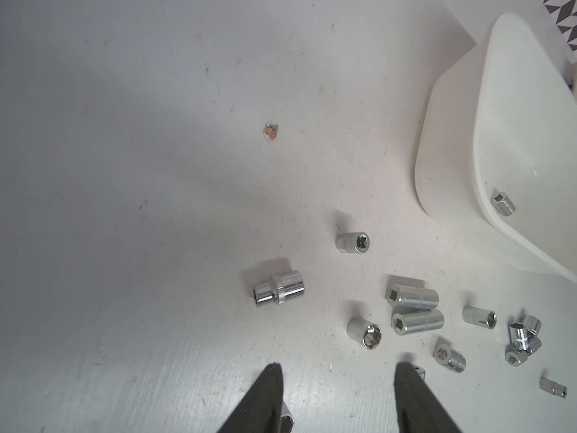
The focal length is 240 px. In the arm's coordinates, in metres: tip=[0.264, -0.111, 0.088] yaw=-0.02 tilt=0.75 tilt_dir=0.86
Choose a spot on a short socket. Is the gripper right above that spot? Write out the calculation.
Short socket: pixel (351, 242)
Spot straight below the gripper: (264, 318)
Gap right in the image ≈ 0.054 m
Gap up in the image ≈ 0.046 m
Image right, in the arm's axes = (cos(yaw), sin(yaw)) = (cos(-0.02), sin(-0.02)) = (1.000, -0.020)
Image up, in the arm's axes = (-sin(yaw), cos(yaw)) = (0.020, 1.000)
Move = gap right × image right + gap up × image up = 0.054 × (1.000, -0.020) + 0.046 × (0.020, 1.000) = (0.055, 0.045) m
Goal = tip + move = (0.264, -0.111) + (0.055, 0.045) = (0.319, -0.066) m
Length of the move = √(0.055² + 0.045²) = 0.071 m
Lined up (within 0.02 m)? 0.071 ≥ 0.02, so no
